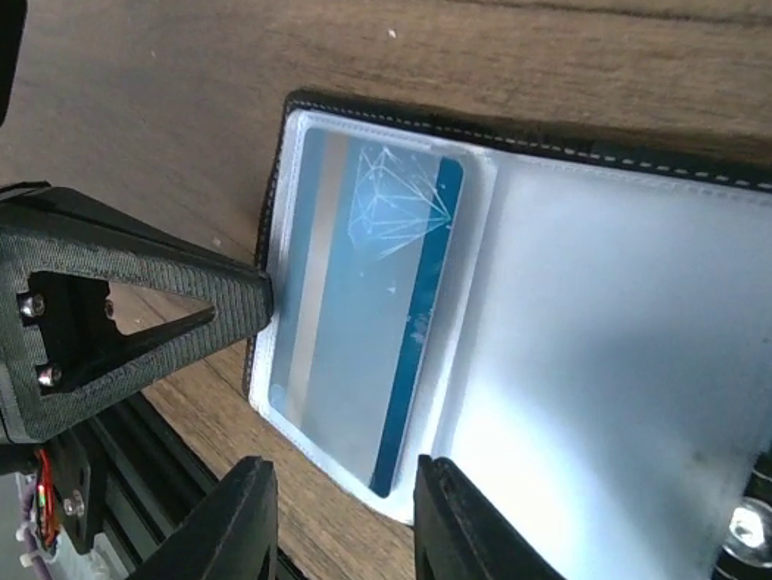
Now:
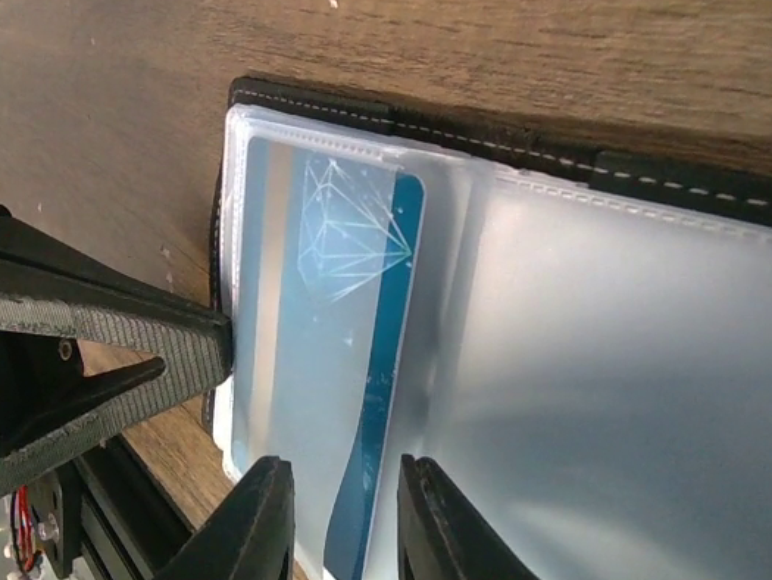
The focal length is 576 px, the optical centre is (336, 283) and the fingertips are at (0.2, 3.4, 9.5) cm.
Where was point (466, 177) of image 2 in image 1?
[493, 165]
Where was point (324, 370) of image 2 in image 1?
[368, 316]
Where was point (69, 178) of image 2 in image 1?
[118, 176]
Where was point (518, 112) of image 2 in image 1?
[543, 123]
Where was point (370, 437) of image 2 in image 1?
[407, 369]
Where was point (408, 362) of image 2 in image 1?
[441, 310]
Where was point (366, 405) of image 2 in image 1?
[405, 341]
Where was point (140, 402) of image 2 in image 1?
[191, 345]
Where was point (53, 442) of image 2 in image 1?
[112, 380]
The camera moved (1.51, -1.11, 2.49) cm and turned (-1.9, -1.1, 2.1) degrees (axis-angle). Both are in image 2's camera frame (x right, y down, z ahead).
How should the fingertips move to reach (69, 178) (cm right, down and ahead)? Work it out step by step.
Same point in image 1: (118, 176)
Lens distortion: small
Corrected for the turn = (118, 176) rotated by (1.9, 1.1, -2.1) degrees = (125, 165)
Shift in x = 125 - 69 = 56 px
Pixels from centre = 125 - 336 = -211 px
Depth = (focal length * move right - pixels from centre * move ahead) / shift = (576 * 1.51 - (-211) * 2.49) / 56 = (869.76 - (-525.39)) / 56 = 1395.15 / 56 = 24.9 cm
Right of the camera = (x - centre x) * depth / focal length = (69 - 336) * 24.9 / 576 = -11.5 cm
Down from the camera = (y - centre y) * depth / focal length = (178 - 283) * 24.9 / 576 = -4.5 cm
Offset = (right, down, depth) - fingertips = (-11.5, -4.5, 24.9) - (0.2, 3.4, 9.5) = (-11.7, -7.9, 15.4) cm
Is that point where the fingertips would close? no
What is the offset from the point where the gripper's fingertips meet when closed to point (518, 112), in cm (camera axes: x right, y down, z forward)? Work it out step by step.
Same point in image 1: (543, 123)
Lens distortion: small
Corrected for the turn = (543, 123) rotated by (1.9, 1.1, -2.1) degrees = (551, 93)
Shift in x = 551 - 518 = 33 px
Pixels from centre = 551 - 336 = 215 px
Depth = (focal length * move right - pixels from centre * move ahead) / shift = (576 * 1.51 - 215 * 2.49) / 33 = (869.76 - 535.35) / 33 = 334.41 / 33 = 10.1 cm
Right of the camera = (x - centre x) * depth / focal length = (518 - 336) * 10.1 / 576 = 3.2 cm
Down from the camera = (y - centre y) * depth / focal length = (112 - 283) * 10.1 / 576 = -3.0 cm
Offset = (right, down, depth) - fingertips = (3.2, -3.0, 10.1) - (0.2, 3.4, 9.5) = (3.0, -6.4, 0.6) cm
Is that point where the fingertips would close? no
